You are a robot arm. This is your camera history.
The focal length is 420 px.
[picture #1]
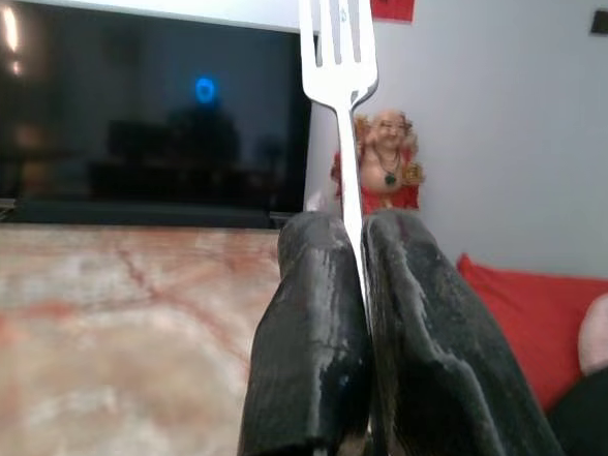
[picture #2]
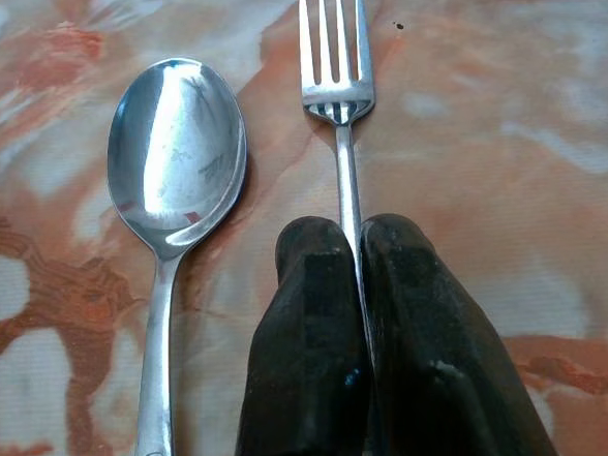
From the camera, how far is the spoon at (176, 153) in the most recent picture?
0.111 meters, roughly.
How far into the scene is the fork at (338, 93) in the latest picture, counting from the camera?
I'd say 0.125 meters.
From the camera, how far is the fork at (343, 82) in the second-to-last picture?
It's about 0.121 meters away.
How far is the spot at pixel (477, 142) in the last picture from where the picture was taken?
The depth is 0.120 meters.
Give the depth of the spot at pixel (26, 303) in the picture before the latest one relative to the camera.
It's about 0.480 meters away.
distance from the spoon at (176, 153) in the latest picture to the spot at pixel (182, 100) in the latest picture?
About 0.018 meters.
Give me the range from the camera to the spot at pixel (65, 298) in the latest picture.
The camera is 0.111 meters from the spot at pixel (65, 298) in the latest picture.
